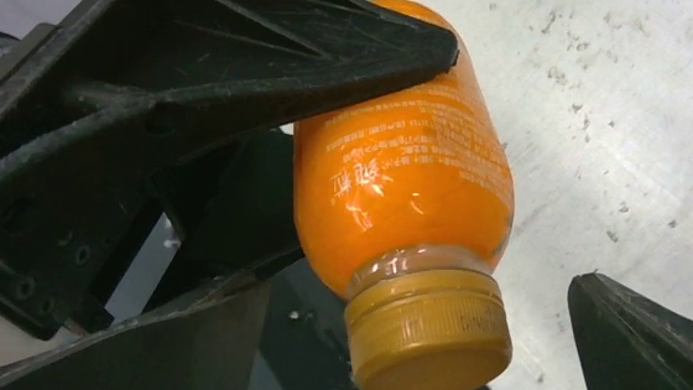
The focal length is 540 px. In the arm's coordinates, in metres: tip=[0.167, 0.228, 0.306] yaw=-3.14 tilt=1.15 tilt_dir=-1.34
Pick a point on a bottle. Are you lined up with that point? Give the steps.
Bottle: pixel (402, 172)
Spot straight below the gripper: (415, 277)
Error right in the image ≈ 0.008 m (as if seen from straight overhead; perspective puts the point's pixel left of the landing spot)
Error up in the image ≈ 0.023 m
Image right, in the arm's axes = (cos(yaw), sin(yaw)) = (cos(-3.14), sin(-3.14)) = (-1.000, -0.002)
Image up, in the arm's axes = (-sin(yaw), cos(yaw)) = (0.002, -1.000)
Move = error right × image right + error up × image up = 0.008 × (-1.000, -0.002) + 0.023 × (0.002, -1.000) = (-0.008, -0.023) m
Goal = tip + move = (0.167, 0.228) + (-0.008, -0.023) = (0.159, 0.205) m
Distance to move = √((-0.008)² + (-0.023)²) = 0.024 m
Lined up (within 0.02 m)? 0.024 ≥ 0.02, so no
